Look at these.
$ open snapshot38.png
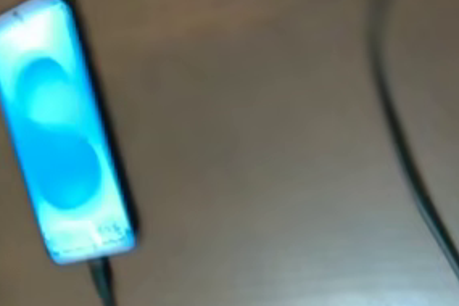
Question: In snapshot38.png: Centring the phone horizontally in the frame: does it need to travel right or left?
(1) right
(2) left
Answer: 1

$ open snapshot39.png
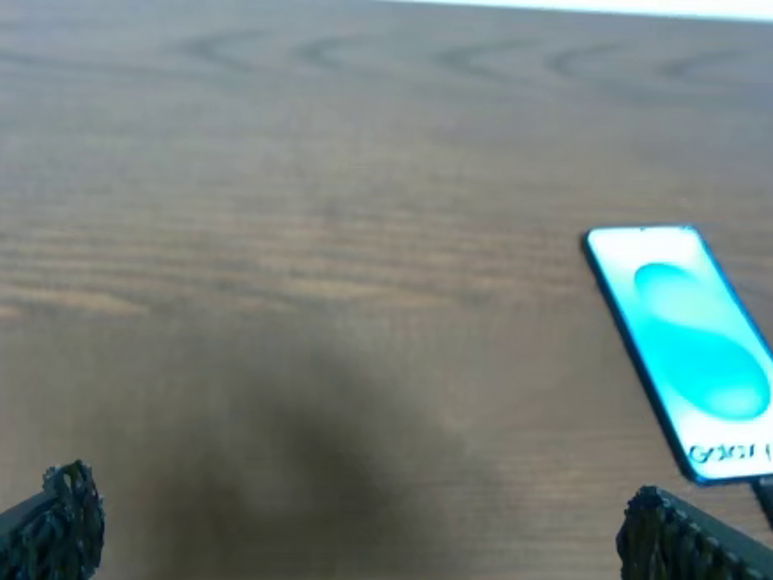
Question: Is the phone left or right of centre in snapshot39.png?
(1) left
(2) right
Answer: 2

